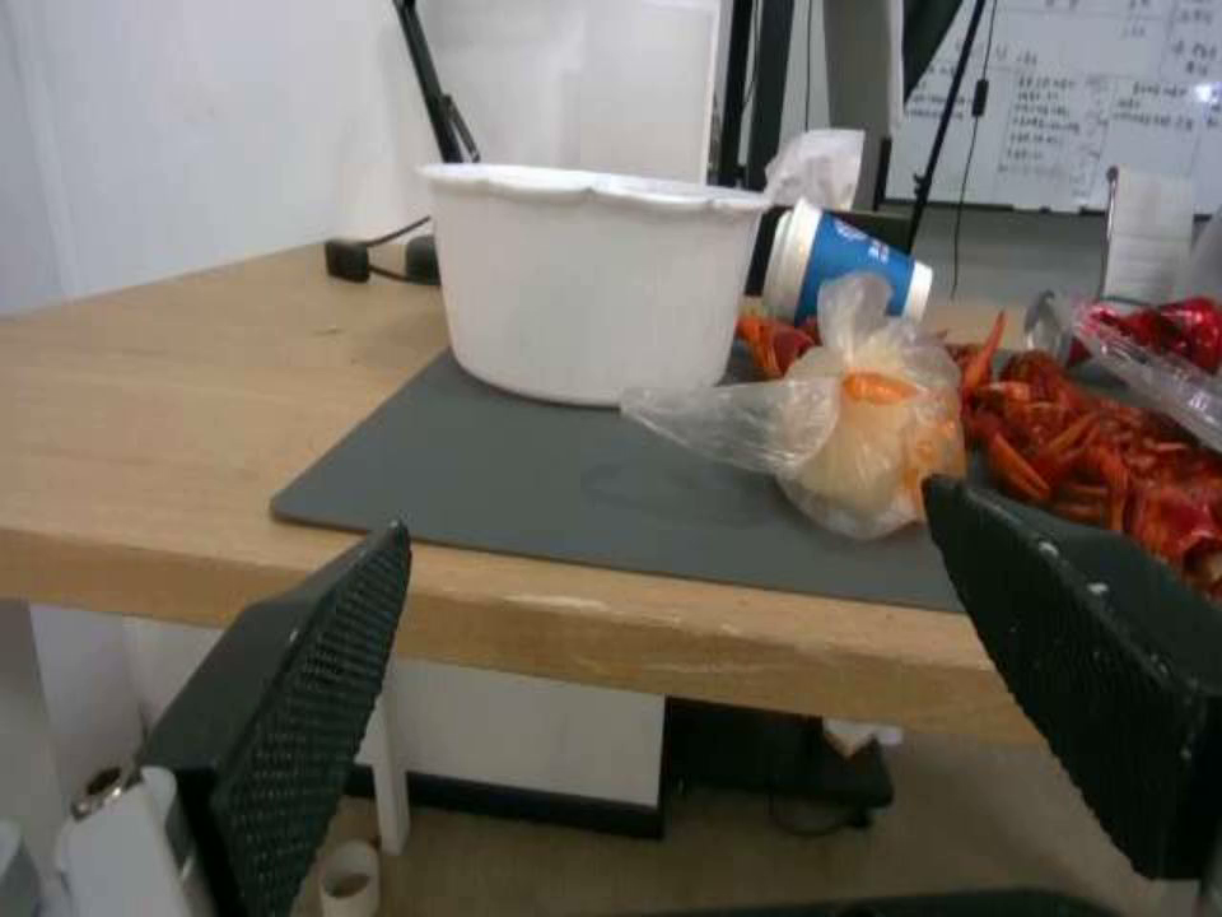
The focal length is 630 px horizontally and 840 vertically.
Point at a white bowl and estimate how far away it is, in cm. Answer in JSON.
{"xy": [592, 284], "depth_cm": 32.8}
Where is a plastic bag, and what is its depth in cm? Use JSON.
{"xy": [859, 422], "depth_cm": 24.4}
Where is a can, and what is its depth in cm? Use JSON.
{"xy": [816, 246], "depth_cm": 50.2}
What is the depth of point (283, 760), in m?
0.078
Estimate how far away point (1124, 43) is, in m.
2.170
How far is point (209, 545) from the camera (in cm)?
22.7
